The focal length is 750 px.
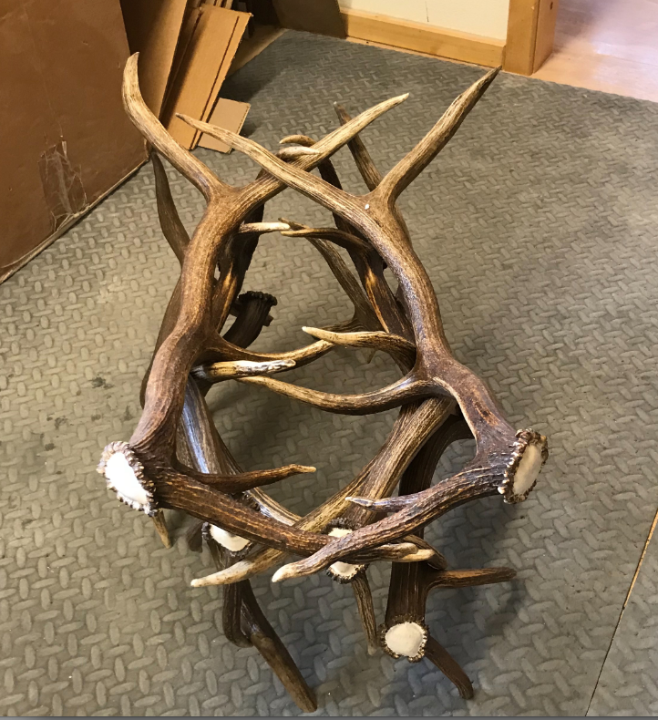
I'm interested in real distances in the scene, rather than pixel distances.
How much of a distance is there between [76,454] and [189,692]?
0.46 metres

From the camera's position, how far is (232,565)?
0.83 meters

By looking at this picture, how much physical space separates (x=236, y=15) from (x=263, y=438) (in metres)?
1.17

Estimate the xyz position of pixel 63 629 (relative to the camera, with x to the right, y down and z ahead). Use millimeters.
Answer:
(-380, 385, 1073)

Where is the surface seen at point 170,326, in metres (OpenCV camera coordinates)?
(-0.21, -0.04, 0.97)

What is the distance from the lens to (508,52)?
203cm

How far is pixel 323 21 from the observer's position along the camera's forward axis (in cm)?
221

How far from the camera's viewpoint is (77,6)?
1.53 meters

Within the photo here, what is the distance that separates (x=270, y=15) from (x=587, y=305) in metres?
1.41

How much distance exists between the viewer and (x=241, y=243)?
107 cm

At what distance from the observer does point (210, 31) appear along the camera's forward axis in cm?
188

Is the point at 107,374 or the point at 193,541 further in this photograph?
the point at 107,374

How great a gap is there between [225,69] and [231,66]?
9.3 inches

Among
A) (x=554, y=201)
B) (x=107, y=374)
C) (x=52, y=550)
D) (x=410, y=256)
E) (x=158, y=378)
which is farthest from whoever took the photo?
(x=554, y=201)

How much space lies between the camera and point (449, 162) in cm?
182

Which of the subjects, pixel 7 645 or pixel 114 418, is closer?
pixel 7 645

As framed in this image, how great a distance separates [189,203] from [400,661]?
44.3 inches

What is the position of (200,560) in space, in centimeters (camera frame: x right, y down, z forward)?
(-19, 30, 114)

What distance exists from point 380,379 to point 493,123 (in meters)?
0.90

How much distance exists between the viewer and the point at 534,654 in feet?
3.41

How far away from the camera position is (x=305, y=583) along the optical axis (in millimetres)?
1117

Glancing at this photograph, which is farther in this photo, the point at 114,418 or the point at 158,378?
the point at 114,418

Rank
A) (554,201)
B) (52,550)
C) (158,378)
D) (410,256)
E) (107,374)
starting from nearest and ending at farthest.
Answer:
1. (158,378)
2. (410,256)
3. (52,550)
4. (107,374)
5. (554,201)
